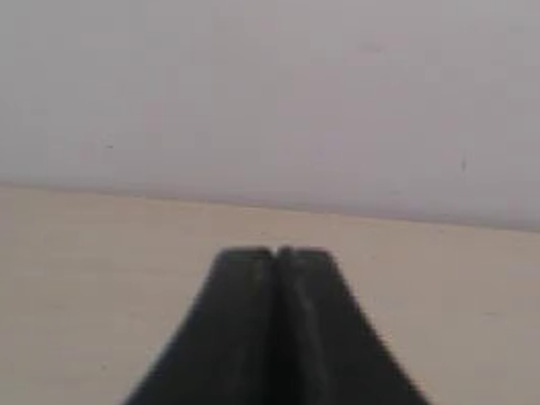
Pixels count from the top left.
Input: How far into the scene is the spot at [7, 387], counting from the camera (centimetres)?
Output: 51.5 centimetres
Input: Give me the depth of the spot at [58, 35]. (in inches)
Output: 25.8 inches
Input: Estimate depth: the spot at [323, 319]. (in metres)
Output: 0.099 metres
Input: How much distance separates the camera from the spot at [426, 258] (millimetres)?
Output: 692 millimetres
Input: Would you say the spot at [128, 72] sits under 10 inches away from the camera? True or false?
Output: false
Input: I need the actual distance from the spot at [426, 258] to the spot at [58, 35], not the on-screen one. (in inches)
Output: 11.3 inches
